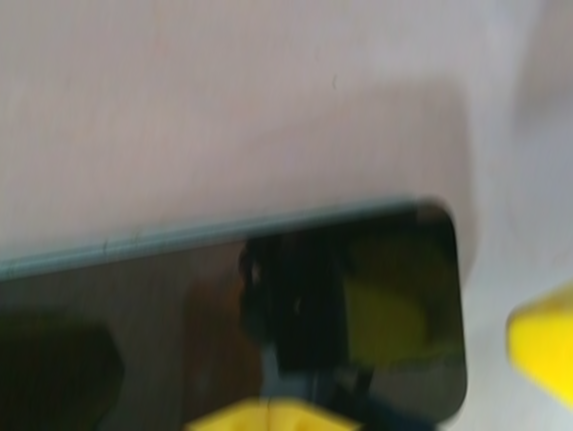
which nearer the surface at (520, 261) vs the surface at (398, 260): surface at (398, 260)
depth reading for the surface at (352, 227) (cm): 17.2
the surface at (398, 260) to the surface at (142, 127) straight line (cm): 9.1
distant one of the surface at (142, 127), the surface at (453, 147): surface at (453, 147)
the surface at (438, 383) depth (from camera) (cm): 19.6
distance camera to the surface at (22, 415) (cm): 11.0
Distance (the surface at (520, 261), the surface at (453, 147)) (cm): 6.4
